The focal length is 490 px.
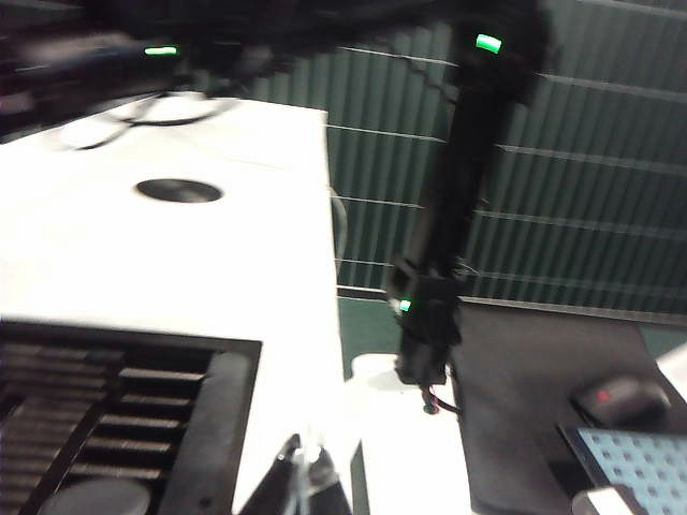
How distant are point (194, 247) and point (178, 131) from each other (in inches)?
35.33

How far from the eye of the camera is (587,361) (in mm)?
647

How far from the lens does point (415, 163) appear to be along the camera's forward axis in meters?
2.120

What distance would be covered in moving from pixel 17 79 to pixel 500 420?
0.513m

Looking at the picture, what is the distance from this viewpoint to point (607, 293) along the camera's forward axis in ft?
7.877

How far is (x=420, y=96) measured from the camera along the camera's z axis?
2005 mm

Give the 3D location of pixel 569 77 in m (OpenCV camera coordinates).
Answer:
(0.849, -0.710, 1.921)

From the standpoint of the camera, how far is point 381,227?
2247mm

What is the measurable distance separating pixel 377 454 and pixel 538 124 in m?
1.861

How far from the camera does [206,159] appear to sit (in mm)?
1233

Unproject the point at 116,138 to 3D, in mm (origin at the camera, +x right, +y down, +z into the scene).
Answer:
(-617, -313, 1278)

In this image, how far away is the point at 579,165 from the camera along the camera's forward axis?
209.8cm

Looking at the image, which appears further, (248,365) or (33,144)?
(33,144)

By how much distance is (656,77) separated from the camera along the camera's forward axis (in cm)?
193.8

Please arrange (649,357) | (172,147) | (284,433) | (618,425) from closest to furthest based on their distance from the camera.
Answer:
(284,433), (618,425), (649,357), (172,147)

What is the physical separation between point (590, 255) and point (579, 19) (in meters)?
1.038

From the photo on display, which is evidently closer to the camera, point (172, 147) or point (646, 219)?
point (172, 147)

